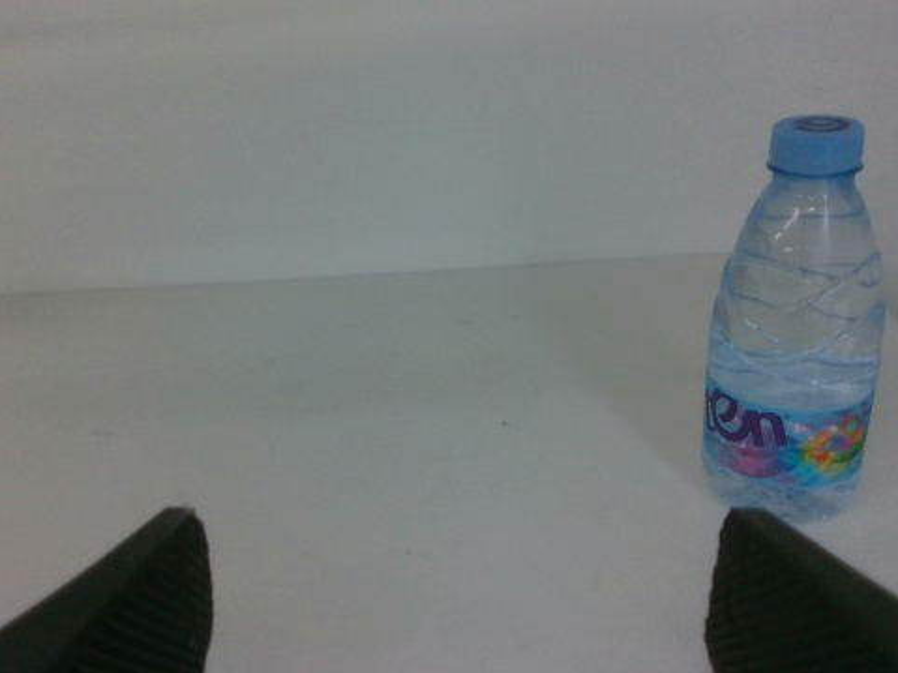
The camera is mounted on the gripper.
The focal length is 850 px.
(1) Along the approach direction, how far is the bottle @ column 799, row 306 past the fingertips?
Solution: 20.1 centimetres.
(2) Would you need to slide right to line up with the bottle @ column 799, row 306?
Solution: Yes.
